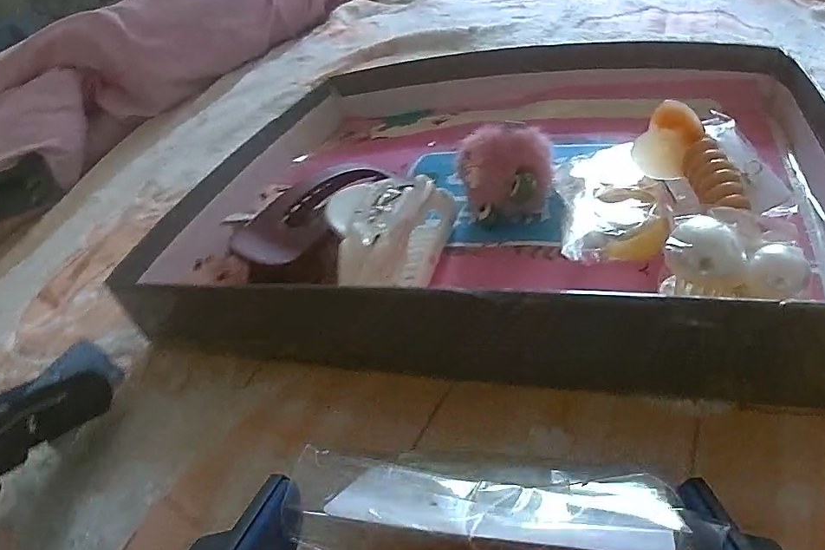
the pink pom width across (cm)	3.7
estimated depth of the pink pom (cm)	19.5
